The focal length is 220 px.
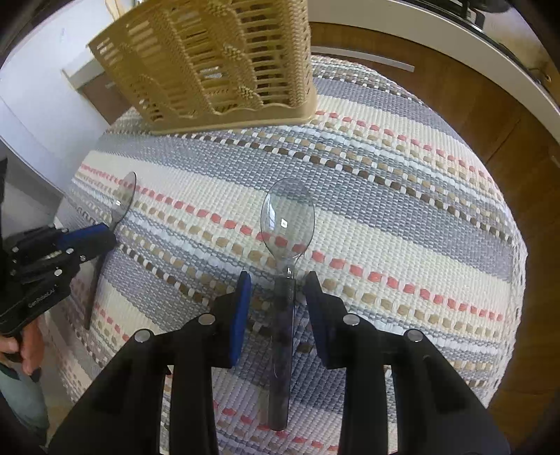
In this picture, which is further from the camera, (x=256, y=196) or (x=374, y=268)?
(x=256, y=196)

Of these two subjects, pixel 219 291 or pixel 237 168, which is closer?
pixel 219 291

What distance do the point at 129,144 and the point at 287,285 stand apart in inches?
10.15

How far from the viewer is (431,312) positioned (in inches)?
4.28

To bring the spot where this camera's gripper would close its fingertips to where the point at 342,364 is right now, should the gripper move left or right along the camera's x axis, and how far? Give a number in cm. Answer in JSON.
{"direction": "right", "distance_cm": 2.2}

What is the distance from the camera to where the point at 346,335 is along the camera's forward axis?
0.236ft

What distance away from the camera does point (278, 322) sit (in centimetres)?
11.6

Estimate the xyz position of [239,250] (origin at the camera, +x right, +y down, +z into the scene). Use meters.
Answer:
(-0.027, 0.015, 0.143)

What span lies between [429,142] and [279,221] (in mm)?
157

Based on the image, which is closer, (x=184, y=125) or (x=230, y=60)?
(x=230, y=60)

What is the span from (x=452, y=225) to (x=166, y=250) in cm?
22.2

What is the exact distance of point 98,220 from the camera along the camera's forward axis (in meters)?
0.178

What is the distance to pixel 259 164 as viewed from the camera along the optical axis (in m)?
0.164

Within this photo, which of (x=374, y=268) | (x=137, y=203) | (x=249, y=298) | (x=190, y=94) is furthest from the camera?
(x=137, y=203)

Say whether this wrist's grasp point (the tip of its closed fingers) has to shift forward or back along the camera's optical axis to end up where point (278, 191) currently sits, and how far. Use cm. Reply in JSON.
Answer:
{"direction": "forward", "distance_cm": 2.5}

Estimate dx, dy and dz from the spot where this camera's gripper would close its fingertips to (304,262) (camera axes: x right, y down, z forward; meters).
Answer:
(0.015, -0.015, 0.005)

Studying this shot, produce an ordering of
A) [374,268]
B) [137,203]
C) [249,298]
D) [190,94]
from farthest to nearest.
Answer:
1. [137,203]
2. [190,94]
3. [374,268]
4. [249,298]

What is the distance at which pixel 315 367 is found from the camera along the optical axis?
111mm

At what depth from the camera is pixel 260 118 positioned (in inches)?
6.83

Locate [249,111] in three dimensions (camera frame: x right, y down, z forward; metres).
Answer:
(-0.026, -0.100, 0.166)

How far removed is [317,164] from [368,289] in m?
0.096

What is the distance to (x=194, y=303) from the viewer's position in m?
0.134

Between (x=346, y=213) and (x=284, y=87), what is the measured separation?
0.107m

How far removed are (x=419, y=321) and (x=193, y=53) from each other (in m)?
0.240

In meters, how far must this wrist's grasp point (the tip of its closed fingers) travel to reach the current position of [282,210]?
0.052

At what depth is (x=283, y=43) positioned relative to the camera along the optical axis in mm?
103

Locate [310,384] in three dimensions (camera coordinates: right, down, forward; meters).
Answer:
(0.019, 0.098, 0.107)
